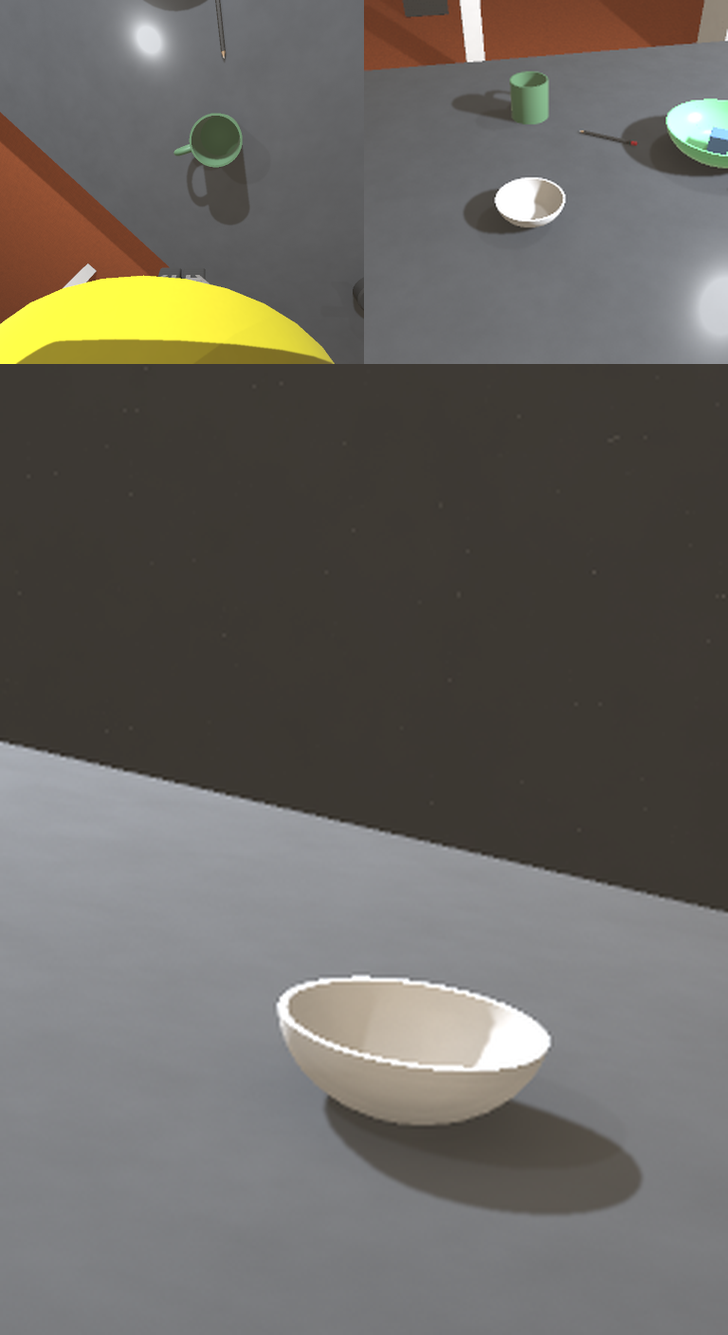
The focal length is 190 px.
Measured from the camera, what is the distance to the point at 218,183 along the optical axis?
0.350 metres

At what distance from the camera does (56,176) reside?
1.358 m

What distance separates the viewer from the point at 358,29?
0.227m

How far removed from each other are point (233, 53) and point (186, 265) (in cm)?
42.5

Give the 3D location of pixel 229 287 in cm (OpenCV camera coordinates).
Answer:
(11.3, 24.1, 42.2)

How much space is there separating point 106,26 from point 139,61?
0.072 meters

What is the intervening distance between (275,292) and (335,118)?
1.196 ft

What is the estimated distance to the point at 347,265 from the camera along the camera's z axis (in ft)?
1.086

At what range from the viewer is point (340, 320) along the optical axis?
0.373 meters

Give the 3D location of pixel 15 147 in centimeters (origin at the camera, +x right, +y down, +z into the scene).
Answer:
(-109.3, -22.9, 136.9)

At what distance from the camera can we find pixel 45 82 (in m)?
0.381

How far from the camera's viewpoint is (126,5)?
299mm

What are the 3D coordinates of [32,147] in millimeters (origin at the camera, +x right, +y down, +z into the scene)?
(-960, -225, 1331)

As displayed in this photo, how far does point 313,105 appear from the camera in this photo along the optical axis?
268mm

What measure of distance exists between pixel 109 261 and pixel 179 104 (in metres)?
1.490

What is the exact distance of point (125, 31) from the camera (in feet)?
1.022
